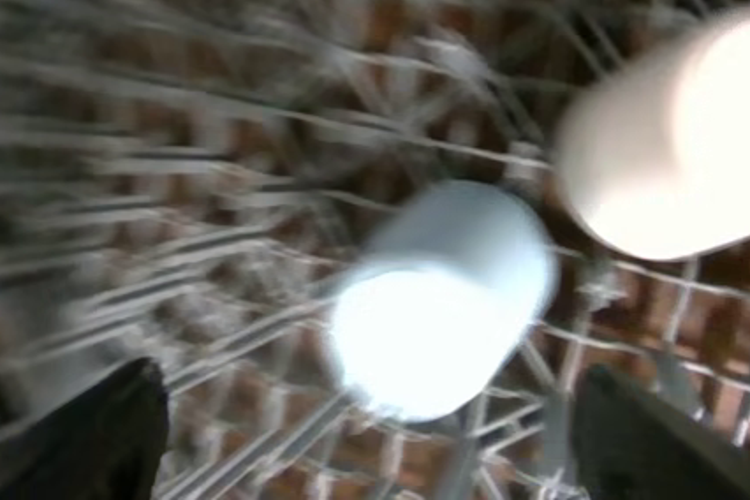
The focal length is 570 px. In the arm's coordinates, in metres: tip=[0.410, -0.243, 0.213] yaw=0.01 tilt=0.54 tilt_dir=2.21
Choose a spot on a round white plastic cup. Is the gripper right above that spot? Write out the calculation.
Round white plastic cup: pixel (448, 289)
Going straight down, the gripper lands at: (466, 294)
Offset right in the image ≈ -0.006 m
Offset up in the image ≈ 0.001 m
Image right, in the arm's axes = (cos(yaw), sin(yaw)) = (cos(0.01), sin(0.01)) = (1.000, 0.010)
Image up, in the arm's axes = (-sin(yaw), cos(yaw)) = (-0.010, 1.000)
Move = offset right * image right + offset up * image up = -0.006 * (1.000, 0.010) + 0.001 * (-0.010, 1.000) = (-0.006, 0.001) m
Goal = tip + move = (0.410, -0.243) + (-0.006, 0.001) = (0.404, -0.242) m
Distance to move = sqrt((-0.006)^2 + 0.001^2) = 0.006 m
Lined up (within 0.02 m)? 0.006 < 0.02, so yes
